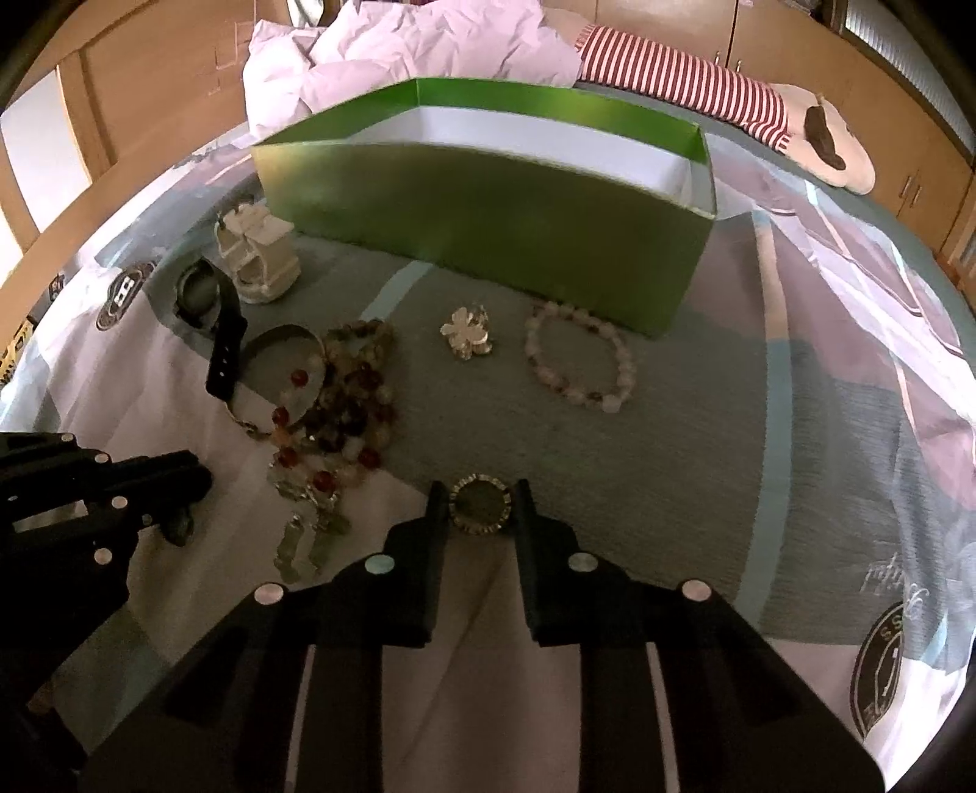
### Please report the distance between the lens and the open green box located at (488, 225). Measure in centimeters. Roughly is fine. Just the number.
16

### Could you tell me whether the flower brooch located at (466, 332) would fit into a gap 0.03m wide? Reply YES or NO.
YES.

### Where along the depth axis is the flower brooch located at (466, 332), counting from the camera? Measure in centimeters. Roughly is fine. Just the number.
16

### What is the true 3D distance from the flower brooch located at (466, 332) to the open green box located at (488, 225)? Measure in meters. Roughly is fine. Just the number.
0.05

